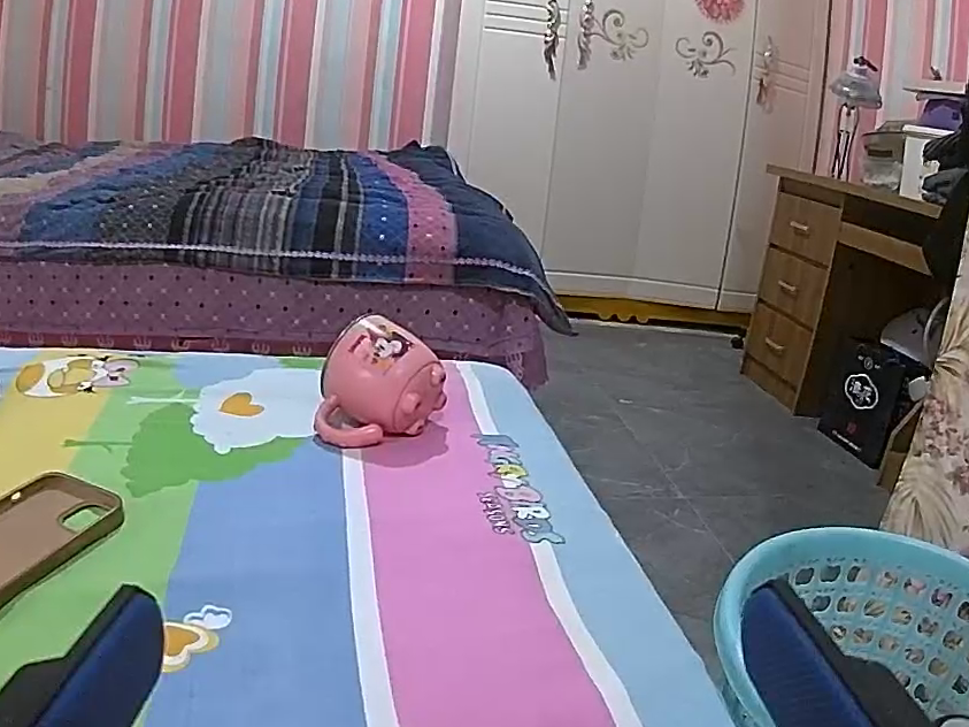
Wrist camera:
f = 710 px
Compared with the teal plastic basket @ x=966, y=643, the pink mug sits to the left in the photo.
The vertical direction in the picture that takes the teal plastic basket @ x=966, y=643 to the pink mug is up.
